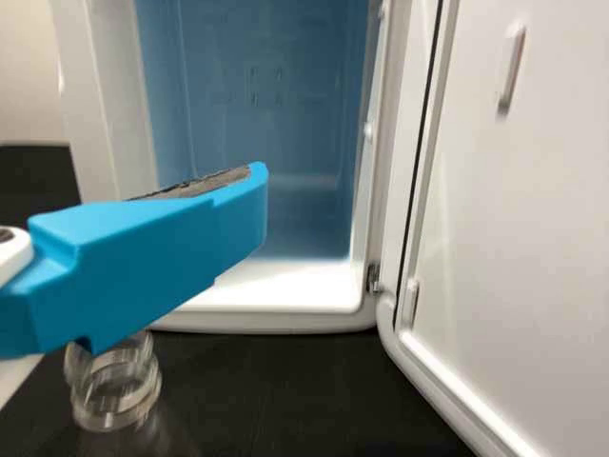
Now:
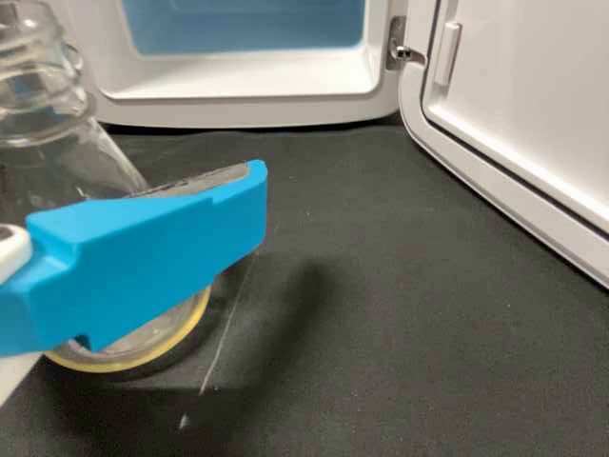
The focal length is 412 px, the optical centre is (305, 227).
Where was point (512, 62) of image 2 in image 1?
[456, 324]
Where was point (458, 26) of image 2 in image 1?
[416, 283]
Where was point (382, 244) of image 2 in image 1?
out of view
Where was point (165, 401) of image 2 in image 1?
out of view
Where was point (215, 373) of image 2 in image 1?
out of view
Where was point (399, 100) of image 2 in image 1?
[377, 319]
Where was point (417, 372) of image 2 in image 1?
out of view
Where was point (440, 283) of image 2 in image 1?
out of view
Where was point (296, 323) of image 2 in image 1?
out of view
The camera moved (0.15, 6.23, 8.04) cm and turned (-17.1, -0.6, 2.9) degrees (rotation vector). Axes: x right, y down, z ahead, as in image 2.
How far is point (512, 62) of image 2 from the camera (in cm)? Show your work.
Match in image 1: (456, 324)
Lens distortion: small
Without the rotation = (456, 324) rotated by (17.1, 0.6, -2.9) degrees = (459, 192)
Parallax in y = 192 - 62 = 130 px
Pixels from centre = 192 - 227 = -35 px
Depth = (focal length * move down - pixels from centre * move ahead) / parallax = (412 * 6.23 - (-35) * 8.04) / 130 = (2566.76 - (-281.4)) / 130 = 2848.16 / 130 = 21.9 cm
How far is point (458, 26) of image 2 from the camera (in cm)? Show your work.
Match in image 1: (416, 283)
Lens distortion: small
Without the rotation = (416, 283) rotated by (17.1, 0.6, -2.9) degrees = (421, 153)
Parallax in y = 153 - 26 = 127 px
Pixels from centre = 153 - 227 = -74 px
Depth = (focal length * move down - pixels from centre * move ahead) / parallax = (412 * 6.23 - (-74) * 8.04) / 127 = (2566.76 - (-594.96)) / 127 = 3161.72 / 127 = 24.9 cm
